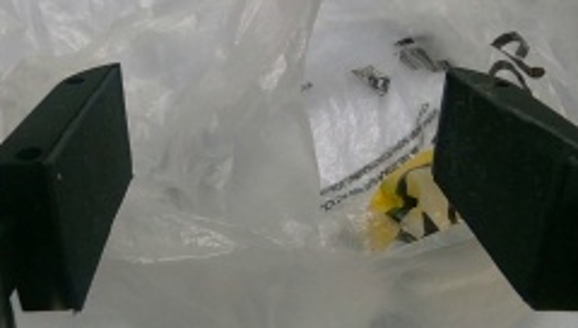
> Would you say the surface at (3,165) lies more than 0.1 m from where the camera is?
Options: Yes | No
No
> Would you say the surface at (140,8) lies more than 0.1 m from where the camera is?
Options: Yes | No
Yes
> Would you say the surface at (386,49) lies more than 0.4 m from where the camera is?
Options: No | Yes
No
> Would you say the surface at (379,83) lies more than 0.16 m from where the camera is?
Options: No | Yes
Yes
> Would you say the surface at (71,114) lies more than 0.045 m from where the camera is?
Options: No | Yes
Yes
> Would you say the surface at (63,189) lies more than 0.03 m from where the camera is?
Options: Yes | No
Yes
